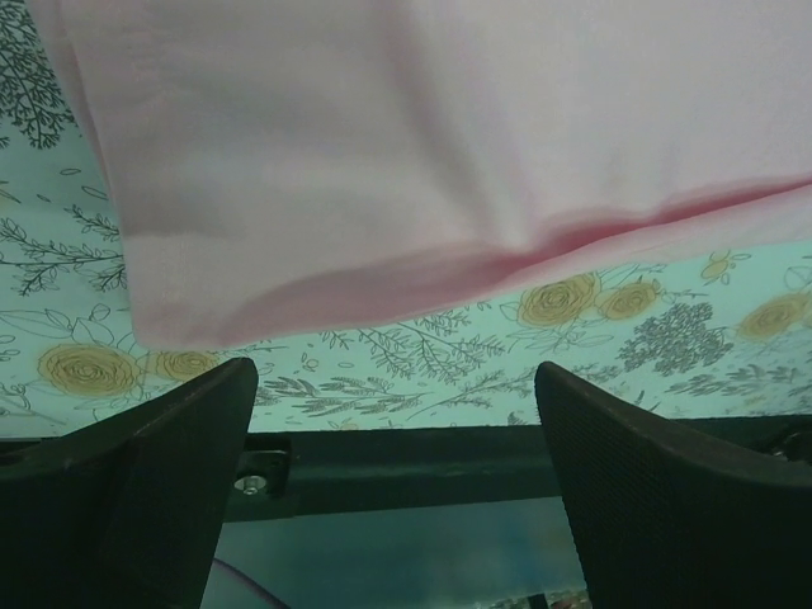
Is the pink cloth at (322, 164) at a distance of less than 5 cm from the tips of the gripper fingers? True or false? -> False
